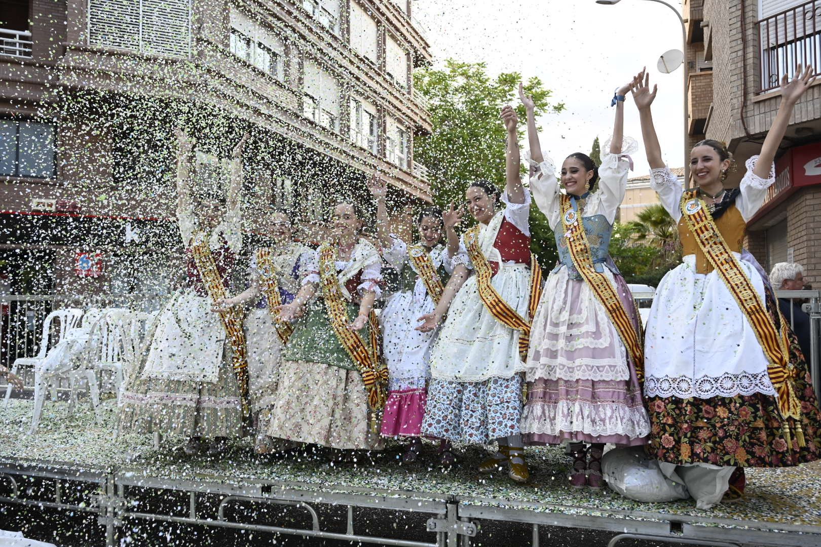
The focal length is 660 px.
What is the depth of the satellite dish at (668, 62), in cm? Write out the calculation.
Edges: (657, 61), (683, 61)
Real span ≈ 21.6 cm
Span in the image = 683 − 657 = 26 px
Distance from the camera = focal length × real span ÷ span in the image = 660 × 21.6 ÷ 26 = 548.3 cm
